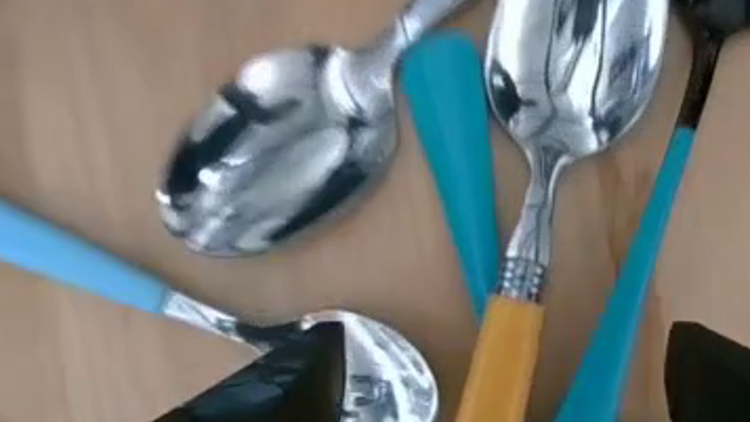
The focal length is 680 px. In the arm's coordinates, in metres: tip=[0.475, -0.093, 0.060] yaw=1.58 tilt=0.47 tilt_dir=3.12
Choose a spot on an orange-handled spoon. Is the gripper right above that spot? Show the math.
Orange-handled spoon: pixel (526, 259)
Where the gripper would land: (486, 351)
Error right in the image ≈ 0.009 m
Error up in the image ≈ 0.021 m
Image right, in the arm's axes = (cos(yaw), sin(yaw)) = (cos(1.58), sin(1.58)) = (-0.009, 1.000)
Image up, in the arm's axes = (-sin(yaw), cos(yaw)) = (-1.000, -0.009)
Move = error right × image right + error up × image up = 0.009 × (-0.009, 1.000) + 0.021 × (-1.000, -0.009) = (-0.021, 0.009) m
New position = tip + move = (0.475, -0.093) + (-0.021, 0.009) = (0.454, -0.084) m
Distance to move = √((-0.021)² + 0.009²) = 0.023 m
Lined up (within 0.02 m)? 0.023 ≥ 0.02, so no
